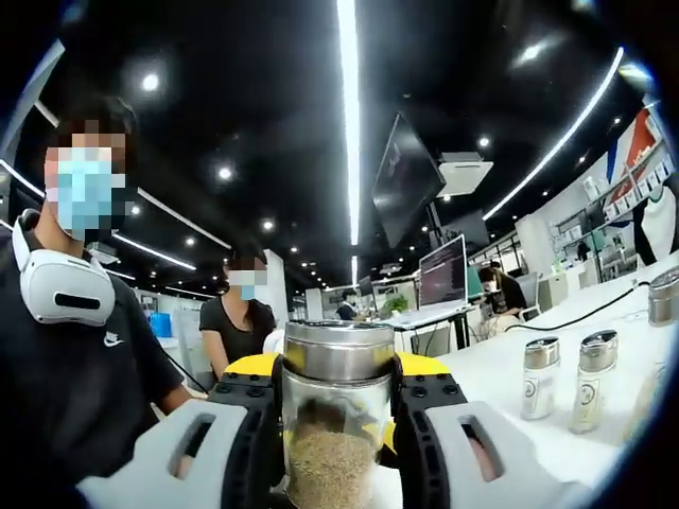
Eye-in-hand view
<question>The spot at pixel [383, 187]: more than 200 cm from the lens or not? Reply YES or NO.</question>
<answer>NO.</answer>
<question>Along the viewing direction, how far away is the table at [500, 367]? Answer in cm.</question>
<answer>30.1 cm.</answer>
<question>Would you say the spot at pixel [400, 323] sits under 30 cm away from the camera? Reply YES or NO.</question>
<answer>NO.</answer>
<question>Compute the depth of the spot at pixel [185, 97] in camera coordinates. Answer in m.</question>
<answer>1.486 m.</answer>
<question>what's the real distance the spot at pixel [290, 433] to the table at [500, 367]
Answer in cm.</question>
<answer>41.8 cm.</answer>
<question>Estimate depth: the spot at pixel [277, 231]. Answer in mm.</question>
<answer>4647 mm.</answer>
